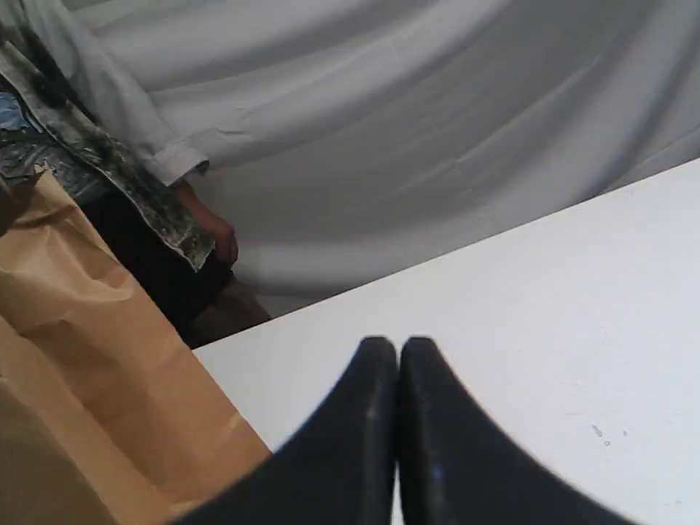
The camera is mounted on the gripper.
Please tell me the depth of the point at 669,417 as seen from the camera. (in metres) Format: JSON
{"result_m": 0.363}
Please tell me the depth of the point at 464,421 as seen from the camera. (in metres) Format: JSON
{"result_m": 0.087}
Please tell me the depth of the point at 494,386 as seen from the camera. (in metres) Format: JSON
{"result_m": 0.459}
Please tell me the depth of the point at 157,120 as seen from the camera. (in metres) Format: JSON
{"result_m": 1.033}
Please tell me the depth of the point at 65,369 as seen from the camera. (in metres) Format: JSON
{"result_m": 0.348}
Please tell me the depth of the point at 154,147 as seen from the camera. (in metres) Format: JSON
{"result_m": 1.035}
